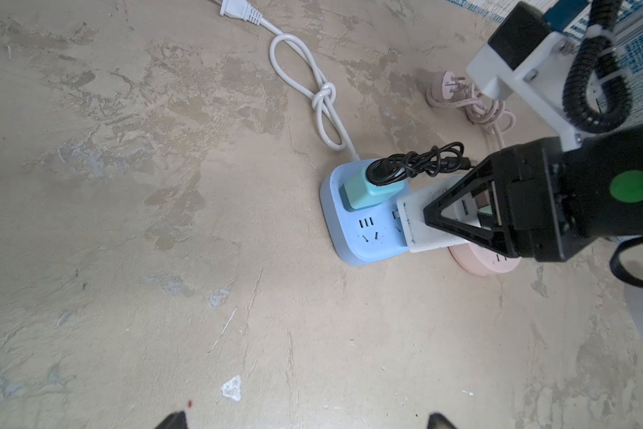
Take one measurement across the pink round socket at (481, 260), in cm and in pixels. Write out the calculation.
Physical size ≈ 7.3 cm
Opposite edges: (450, 251), (511, 270)
Size in the image = √((511 − 450)² + (270 − 251)²) = 64 px
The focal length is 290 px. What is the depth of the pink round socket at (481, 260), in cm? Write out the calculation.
Distance from the camera = focal length × physical size / size in the image = 290 × 7.3 / 64 = 33.1 cm
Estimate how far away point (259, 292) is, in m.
0.262
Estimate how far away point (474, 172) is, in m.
0.204
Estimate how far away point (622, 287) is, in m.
0.466
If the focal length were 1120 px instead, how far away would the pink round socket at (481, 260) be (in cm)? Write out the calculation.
Distance from the camera = focal length × physical size / size in the image = 1120 × 7.3 / 64 = 127.8 cm
